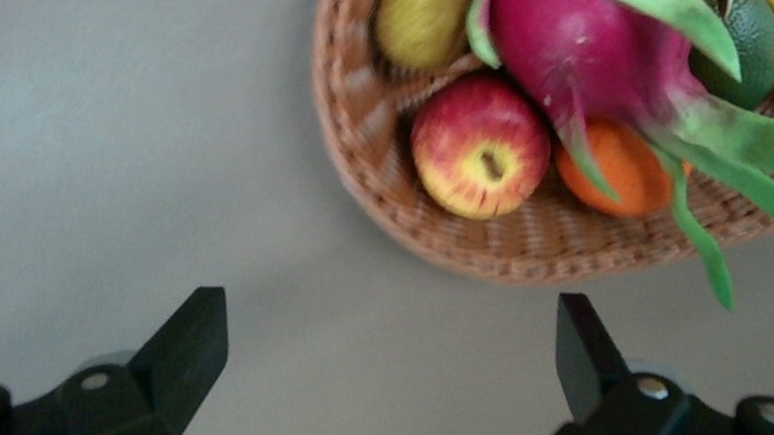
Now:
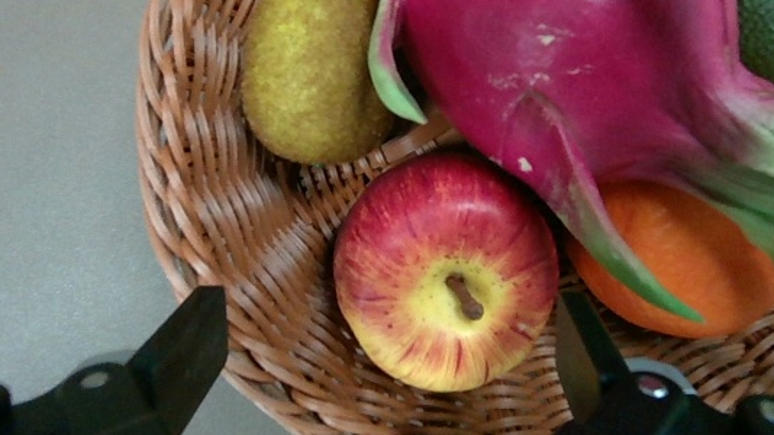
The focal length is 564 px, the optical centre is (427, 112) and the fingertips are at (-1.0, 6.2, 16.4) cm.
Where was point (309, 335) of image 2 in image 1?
[390, 165]
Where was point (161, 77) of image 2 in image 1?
out of view
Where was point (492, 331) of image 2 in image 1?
[504, 189]
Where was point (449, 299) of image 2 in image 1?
[482, 166]
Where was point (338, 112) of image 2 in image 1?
[439, 45]
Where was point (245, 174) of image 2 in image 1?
[367, 64]
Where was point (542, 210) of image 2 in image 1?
[549, 127]
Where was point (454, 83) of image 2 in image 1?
[518, 47]
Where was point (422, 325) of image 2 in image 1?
[466, 178]
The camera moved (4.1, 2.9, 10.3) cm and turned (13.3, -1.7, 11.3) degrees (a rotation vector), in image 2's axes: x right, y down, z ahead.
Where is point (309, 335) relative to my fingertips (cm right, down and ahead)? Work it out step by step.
In image 1: (390, 165)
Lens distortion: small
Without the rotation = (390, 165) rotated by (-13.3, 1.7, -11.3) degrees = (430, 307)
Shift in x = 430 - 309 = 121 px
Pixels from centre = 430 - 427 = 3 px
Depth = (focal length · move right - pixels from centre · move ahead) / shift = (564 · 4.1 - 3 · 10.3) / 121 = (2312.4 - 30.9) / 121 = 2281.5 / 121 = 18.9 cm
Right of the camera = (x - centre x) · depth / focal length = (309 - 427) · 18.9 / 564 = -4.0 cm
Down from the camera = (y - centre y) · depth / focal length = (335 - 112) · 18.9 / 564 = 7.5 cm
From the fingertips = (right, down, depth) - fingertips = (-4.0, 7.5, 18.9) - (-1.0, 6.2, 16.4) = (-3.0, 1.3, 2.5) cm
Between the fingers? no
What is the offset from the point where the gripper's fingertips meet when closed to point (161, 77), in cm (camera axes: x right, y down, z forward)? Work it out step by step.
In image 1: out of view, so can't triangulate
Estimated depth ≈ 16.9 cm
Right of the camera = (x - centre x) · depth / focal length = (161 - 427) · 16.9 / 564 = -8.0 cm
Down from the camera = (y - centre y) · depth / focal length = (77 - 112) · 16.9 / 564 = -1.0 cm
From the fingertips = (right, down, depth) - fingertips = (-8.0, -1.0, 16.9) - (-1.0, 6.2, 16.4) = (-7.0, -7.2, 0.5) cm
Between the fingers? no
